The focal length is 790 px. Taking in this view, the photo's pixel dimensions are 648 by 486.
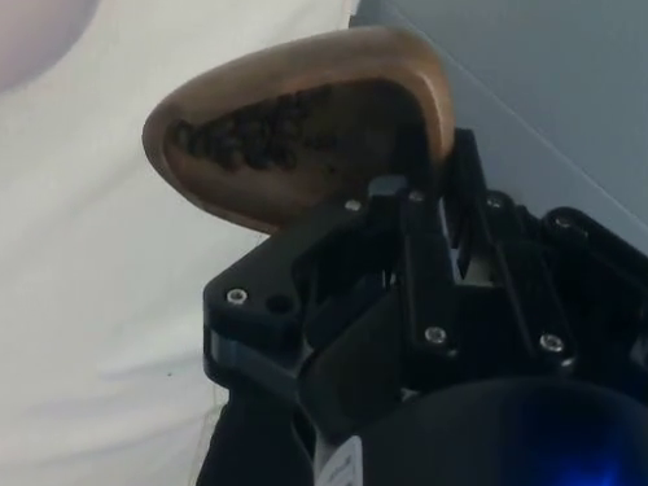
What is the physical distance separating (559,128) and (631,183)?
123 mm

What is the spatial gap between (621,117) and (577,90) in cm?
7.1

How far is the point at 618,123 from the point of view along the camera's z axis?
0.96 meters

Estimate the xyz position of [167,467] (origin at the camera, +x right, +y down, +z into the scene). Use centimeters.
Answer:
(-17.5, 25.1, 88.0)

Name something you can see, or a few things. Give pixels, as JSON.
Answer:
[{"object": "cup", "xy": [305, 123]}]

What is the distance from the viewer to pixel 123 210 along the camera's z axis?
49.9 centimetres

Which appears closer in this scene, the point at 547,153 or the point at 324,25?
the point at 324,25

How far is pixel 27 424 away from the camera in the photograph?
24.19 inches

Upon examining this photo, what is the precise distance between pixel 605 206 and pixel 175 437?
603mm

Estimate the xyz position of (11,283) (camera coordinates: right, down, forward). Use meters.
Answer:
(-0.189, 0.025, 0.482)

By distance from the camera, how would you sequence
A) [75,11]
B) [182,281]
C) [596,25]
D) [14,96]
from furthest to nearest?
[596,25] > [182,281] > [14,96] > [75,11]

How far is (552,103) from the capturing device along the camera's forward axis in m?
1.03

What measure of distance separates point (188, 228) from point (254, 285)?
1.365 ft

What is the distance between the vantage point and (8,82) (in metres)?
0.30

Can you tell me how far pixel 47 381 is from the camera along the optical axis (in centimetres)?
58.7

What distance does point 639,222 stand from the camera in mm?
978

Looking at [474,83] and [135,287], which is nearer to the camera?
[135,287]

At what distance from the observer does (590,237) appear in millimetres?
170
